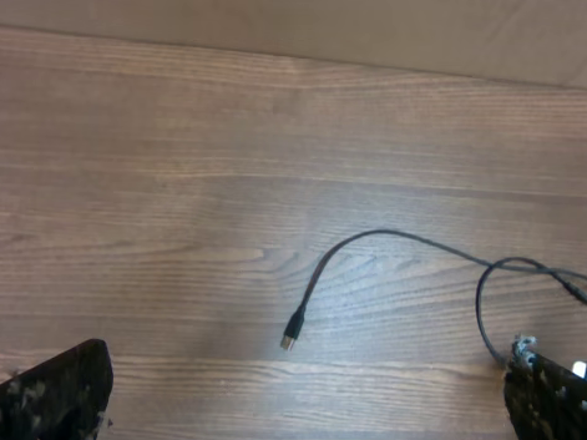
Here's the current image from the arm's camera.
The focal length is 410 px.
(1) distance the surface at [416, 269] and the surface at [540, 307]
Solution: 16.1cm
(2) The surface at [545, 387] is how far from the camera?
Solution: 7.8cm
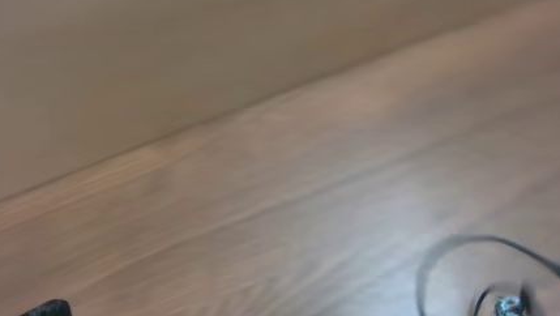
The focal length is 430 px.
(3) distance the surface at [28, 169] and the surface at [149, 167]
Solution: 16.7cm
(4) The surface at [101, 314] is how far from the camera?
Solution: 54.3cm
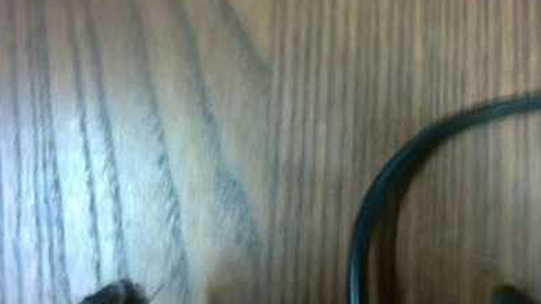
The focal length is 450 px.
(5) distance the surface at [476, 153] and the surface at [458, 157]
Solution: 0.5cm
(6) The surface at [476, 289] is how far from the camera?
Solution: 10.5cm
